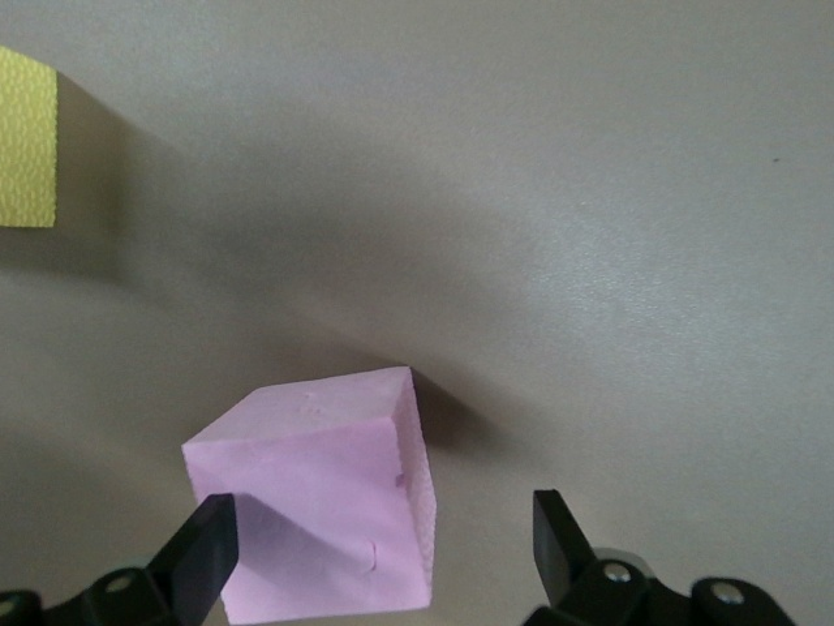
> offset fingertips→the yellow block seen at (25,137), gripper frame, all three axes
Left: 13 cm, up: 12 cm, forward: 3 cm.
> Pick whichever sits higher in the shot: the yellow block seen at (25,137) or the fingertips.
The yellow block seen at (25,137).
